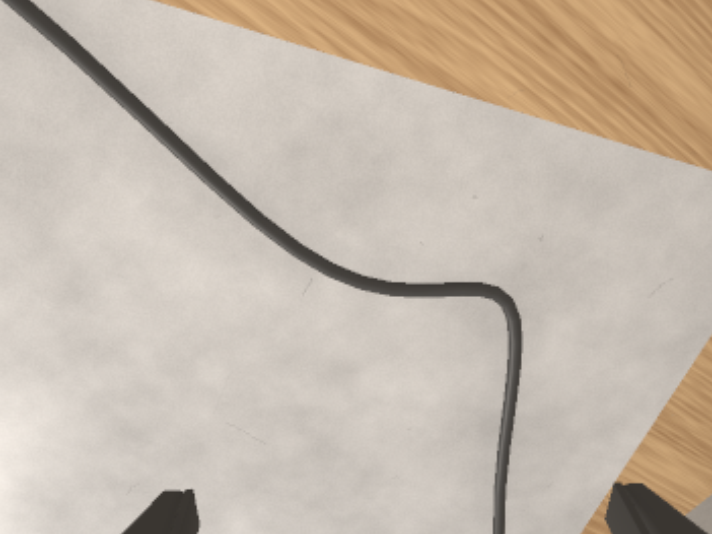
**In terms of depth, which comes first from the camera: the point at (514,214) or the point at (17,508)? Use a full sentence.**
Between the point at (514,214) and the point at (17,508), the one that comes first in depth is the point at (514,214).

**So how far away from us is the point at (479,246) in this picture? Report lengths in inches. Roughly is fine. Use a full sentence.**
In this image, the depth of the point at (479,246) is roughly 10 in.

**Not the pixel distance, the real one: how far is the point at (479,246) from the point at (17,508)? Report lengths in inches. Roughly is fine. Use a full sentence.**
The vector from the point at (479,246) to the point at (17,508) has a length of 10 in.

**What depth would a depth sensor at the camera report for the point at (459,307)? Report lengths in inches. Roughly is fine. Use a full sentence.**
Looking through the camera, the point at (459,307) is about 10 in away.

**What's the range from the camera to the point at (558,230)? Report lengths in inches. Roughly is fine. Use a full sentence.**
The camera sees the point at (558,230) at a depth of 9 in.

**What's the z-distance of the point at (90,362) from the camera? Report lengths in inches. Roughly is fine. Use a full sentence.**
The point at (90,362) is at a depth of 10 in.

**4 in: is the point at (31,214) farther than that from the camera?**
Yes

